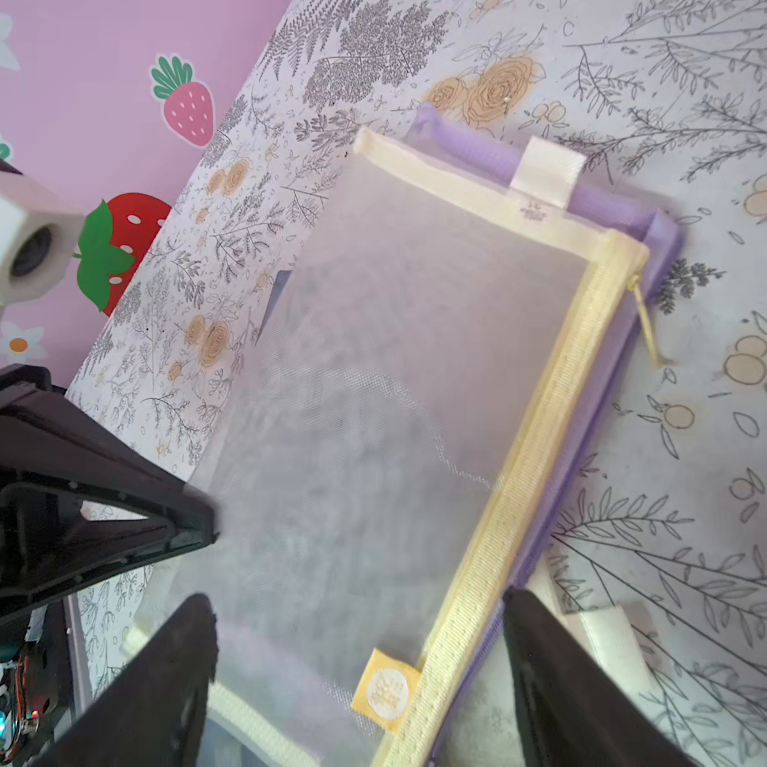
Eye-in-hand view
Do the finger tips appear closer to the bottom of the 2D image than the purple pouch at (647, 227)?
yes
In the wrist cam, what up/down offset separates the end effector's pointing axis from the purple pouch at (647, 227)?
up by 6.0 centimetres
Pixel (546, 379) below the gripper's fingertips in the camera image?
no
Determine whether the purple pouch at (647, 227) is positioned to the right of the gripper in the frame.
yes
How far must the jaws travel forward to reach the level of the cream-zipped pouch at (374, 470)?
7.6 centimetres
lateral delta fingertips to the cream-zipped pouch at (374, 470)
right by 0.6 centimetres
